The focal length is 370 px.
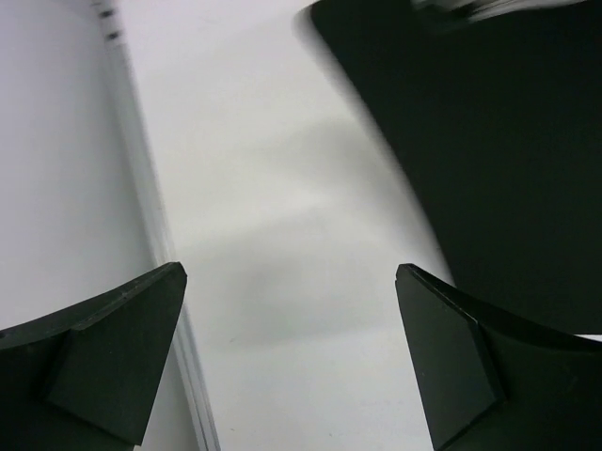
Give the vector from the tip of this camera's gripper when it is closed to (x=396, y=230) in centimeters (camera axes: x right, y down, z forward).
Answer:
(9.3, -1.6, 19.5)

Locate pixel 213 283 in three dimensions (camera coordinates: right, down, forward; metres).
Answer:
(-0.100, 0.059, 0.412)

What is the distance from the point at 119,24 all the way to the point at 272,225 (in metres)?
0.313

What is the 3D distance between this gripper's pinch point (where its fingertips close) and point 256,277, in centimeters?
25.1

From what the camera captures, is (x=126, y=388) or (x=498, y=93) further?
(x=498, y=93)

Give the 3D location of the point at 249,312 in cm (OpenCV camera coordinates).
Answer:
(-5.8, 8.9, 40.0)

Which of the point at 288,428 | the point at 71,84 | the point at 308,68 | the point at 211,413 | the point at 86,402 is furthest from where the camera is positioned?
the point at 71,84

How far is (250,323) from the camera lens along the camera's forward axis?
1.314 feet

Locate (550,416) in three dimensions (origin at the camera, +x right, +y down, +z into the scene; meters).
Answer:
(0.041, 0.031, 0.060)

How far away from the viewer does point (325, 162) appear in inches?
14.27

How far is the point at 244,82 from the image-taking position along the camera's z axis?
1.266 ft

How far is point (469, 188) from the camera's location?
32.1 centimetres

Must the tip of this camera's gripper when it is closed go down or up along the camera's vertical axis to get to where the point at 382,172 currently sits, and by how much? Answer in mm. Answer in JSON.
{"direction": "up", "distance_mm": 71}

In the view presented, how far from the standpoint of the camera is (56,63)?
481mm

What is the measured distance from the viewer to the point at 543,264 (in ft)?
1.005

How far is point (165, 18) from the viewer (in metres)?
0.413

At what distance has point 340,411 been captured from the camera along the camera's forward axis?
373 millimetres

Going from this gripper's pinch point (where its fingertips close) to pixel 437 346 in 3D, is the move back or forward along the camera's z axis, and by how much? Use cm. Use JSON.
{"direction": "back", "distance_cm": 4.5}

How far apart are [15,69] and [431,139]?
0.480 meters

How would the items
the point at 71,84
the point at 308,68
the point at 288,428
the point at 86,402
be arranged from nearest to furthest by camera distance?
the point at 86,402 → the point at 308,68 → the point at 288,428 → the point at 71,84

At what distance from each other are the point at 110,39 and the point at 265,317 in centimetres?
40.9

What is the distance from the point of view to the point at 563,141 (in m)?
0.295

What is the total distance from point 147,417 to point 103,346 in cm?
3.9

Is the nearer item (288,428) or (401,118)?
(401,118)

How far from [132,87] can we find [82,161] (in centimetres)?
12.2

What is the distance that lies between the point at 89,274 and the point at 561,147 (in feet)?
1.698

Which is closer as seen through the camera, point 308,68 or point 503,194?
point 503,194
